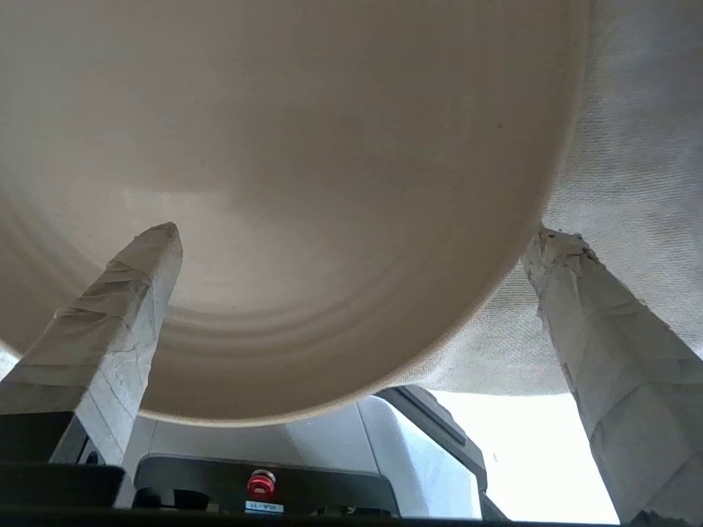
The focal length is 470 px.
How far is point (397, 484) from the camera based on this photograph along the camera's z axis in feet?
1.586

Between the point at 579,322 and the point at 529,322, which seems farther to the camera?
the point at 529,322

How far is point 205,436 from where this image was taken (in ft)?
1.668

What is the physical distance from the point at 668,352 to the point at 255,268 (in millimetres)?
114

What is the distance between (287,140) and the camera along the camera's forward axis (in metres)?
0.148

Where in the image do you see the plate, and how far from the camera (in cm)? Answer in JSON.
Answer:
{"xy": [258, 146], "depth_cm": 15.1}

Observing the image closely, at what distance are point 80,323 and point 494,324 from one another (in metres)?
0.142

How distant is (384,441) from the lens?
0.483 meters

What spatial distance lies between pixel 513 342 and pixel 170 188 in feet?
0.460

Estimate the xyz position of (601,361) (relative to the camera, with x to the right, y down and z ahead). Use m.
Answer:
(0.048, 0.019, 0.093)

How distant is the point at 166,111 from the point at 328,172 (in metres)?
0.056

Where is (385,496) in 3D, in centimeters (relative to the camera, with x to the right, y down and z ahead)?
(3.4, 23.6, 47.9)

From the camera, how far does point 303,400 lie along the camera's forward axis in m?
0.151

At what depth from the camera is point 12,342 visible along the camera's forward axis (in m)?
0.146

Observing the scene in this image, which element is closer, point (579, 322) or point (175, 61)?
point (579, 322)

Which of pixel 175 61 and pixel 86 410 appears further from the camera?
pixel 175 61

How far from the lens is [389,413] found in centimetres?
48.4

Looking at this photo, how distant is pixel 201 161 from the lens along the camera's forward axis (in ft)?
0.508
